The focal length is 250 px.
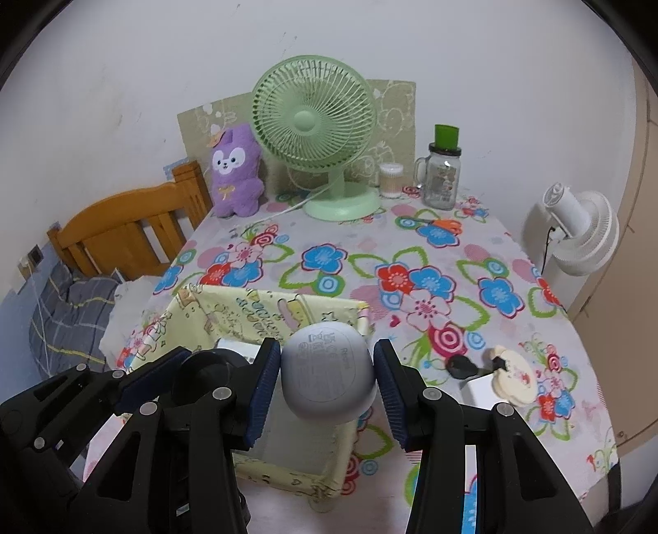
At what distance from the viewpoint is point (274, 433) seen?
0.691ft

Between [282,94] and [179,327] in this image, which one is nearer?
[179,327]

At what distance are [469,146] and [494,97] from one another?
172mm

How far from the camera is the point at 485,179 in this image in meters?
0.579

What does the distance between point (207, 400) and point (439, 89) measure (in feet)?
2.267

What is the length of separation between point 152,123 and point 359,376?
0.777 m

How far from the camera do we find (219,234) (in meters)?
0.514

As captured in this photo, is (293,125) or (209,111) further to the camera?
(209,111)

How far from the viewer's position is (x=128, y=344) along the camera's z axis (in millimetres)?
306

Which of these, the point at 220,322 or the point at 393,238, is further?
the point at 393,238

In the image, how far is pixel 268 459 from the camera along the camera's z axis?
0.624ft

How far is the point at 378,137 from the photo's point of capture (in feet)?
1.763

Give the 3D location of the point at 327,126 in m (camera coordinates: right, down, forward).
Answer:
(0.002, -0.239, 0.340)

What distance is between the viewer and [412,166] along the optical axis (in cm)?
58.1

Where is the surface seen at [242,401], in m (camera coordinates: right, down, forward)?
(-0.028, 0.040, 0.074)

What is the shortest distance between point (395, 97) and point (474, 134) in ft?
0.764

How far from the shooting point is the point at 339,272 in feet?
1.262
